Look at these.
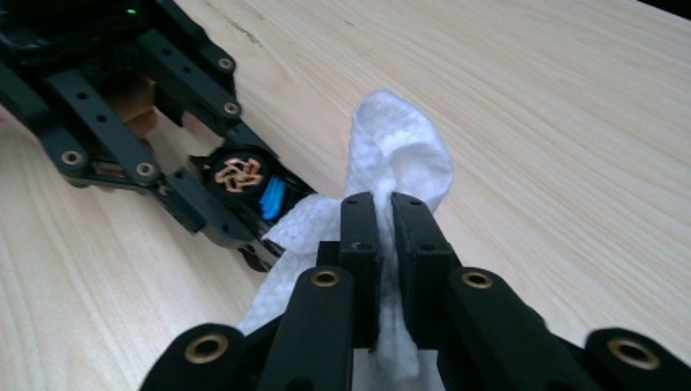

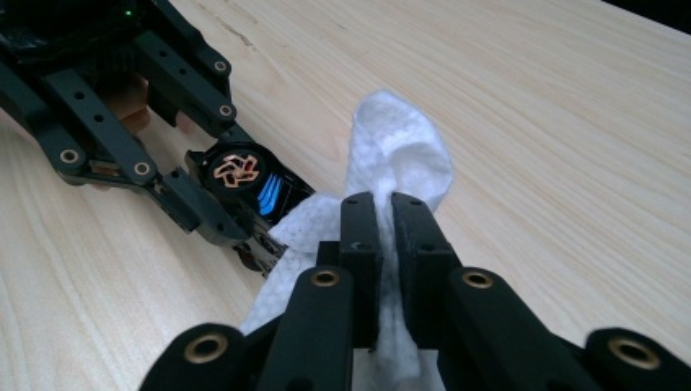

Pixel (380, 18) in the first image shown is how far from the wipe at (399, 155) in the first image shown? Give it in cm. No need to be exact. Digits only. 23
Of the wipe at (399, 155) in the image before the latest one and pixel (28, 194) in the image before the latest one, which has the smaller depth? wipe at (399, 155) in the image before the latest one
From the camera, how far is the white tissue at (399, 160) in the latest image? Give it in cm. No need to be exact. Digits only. 15
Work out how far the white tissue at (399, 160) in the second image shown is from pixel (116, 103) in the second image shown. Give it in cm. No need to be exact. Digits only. 14
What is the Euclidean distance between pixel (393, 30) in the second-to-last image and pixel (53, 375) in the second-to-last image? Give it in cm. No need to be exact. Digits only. 32
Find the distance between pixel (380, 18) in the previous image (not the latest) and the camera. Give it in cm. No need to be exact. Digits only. 33
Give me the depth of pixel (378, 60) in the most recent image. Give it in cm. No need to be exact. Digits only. 29
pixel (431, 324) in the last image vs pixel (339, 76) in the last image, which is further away pixel (339, 76) in the last image
